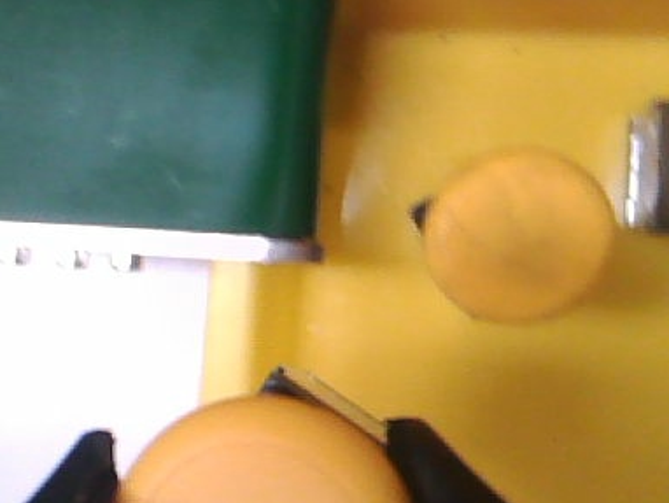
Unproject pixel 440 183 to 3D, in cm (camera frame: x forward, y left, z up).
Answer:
(25.8, -3.1, 2.0)

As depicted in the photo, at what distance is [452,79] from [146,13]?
101mm

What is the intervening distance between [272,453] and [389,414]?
0.171m

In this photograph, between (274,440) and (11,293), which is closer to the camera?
(274,440)

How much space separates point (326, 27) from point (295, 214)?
4.3cm

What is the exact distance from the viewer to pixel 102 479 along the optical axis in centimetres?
9.5

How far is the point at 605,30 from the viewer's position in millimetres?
254

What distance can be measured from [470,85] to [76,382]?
150mm

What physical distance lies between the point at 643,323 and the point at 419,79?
9.4cm

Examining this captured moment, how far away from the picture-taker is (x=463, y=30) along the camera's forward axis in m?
0.256

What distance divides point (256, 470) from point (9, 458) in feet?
0.657

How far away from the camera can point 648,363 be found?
257 mm

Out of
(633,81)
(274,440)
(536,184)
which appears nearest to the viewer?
(274,440)

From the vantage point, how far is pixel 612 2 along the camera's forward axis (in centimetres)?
24.1

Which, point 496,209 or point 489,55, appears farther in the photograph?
point 489,55

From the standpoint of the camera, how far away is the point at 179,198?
191 mm

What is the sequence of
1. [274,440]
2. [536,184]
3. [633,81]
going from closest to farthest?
[274,440], [536,184], [633,81]

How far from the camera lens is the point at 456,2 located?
243 mm

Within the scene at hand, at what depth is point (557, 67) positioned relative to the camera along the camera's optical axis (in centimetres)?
25.7

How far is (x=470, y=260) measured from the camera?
181 mm

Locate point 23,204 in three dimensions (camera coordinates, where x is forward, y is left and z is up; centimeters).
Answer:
(19.2, 7.1, 1.1)

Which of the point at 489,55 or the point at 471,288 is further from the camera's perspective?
the point at 489,55

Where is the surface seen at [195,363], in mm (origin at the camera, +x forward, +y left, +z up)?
(263, 43, -35)
